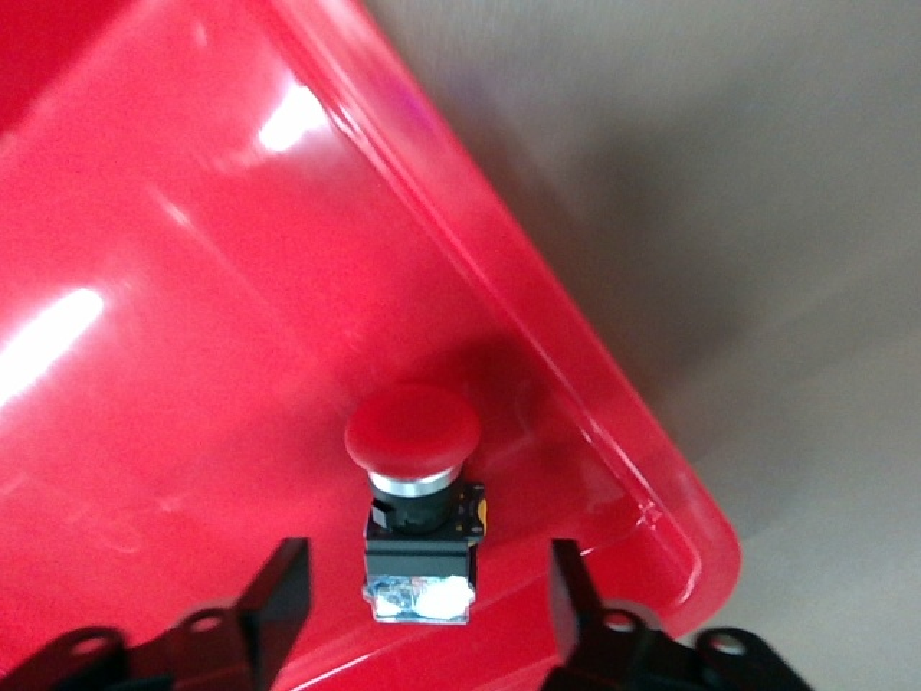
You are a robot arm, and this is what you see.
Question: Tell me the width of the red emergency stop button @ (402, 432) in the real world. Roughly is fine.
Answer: Around 39mm.

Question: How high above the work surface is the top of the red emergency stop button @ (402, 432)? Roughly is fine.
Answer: Around 34mm.

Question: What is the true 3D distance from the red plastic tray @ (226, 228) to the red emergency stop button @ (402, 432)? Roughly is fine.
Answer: Around 76mm.

